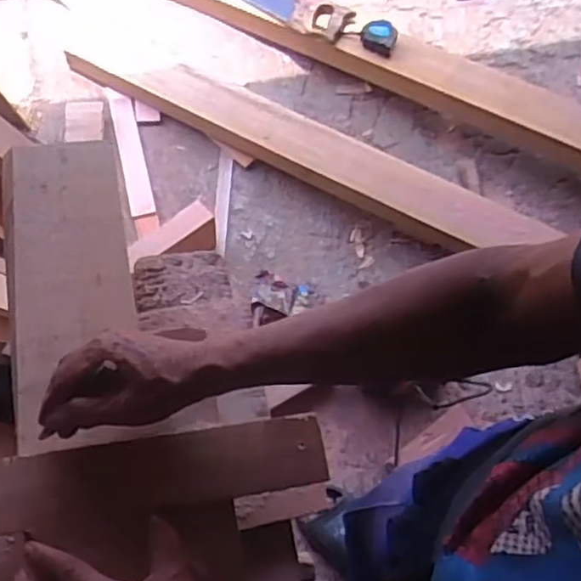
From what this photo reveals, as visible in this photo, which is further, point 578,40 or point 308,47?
point 578,40

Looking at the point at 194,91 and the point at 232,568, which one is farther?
the point at 194,91

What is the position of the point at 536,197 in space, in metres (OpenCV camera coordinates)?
(0.570, -0.215, 1.686)

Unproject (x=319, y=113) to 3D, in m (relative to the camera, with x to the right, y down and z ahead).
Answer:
(0.067, -0.436, 1.719)

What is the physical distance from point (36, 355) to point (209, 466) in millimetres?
186

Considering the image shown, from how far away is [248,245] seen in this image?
1538 mm

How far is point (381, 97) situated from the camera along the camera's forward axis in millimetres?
1732

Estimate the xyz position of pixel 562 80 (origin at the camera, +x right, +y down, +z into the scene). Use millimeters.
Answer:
(670, -521, 1811)

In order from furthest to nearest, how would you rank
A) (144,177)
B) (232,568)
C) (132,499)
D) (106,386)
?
(144,177) > (232,568) > (132,499) > (106,386)

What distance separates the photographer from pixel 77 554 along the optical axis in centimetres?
53.1

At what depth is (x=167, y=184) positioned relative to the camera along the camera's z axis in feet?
5.163

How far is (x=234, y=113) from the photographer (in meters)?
1.554

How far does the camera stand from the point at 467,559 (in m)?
0.423

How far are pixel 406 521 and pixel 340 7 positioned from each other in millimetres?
1513

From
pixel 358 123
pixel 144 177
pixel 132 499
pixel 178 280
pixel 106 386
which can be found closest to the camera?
pixel 106 386

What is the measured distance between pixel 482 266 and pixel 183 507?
30.4cm

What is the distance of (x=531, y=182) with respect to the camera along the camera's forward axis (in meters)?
1.694

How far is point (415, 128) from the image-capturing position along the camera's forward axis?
1.755 m

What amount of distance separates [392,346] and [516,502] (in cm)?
12.9

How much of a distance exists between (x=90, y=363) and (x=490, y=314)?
0.930 ft

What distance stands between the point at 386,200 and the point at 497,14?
0.720 metres

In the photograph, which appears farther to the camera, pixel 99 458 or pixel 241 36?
pixel 241 36

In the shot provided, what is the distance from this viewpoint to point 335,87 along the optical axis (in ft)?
5.672
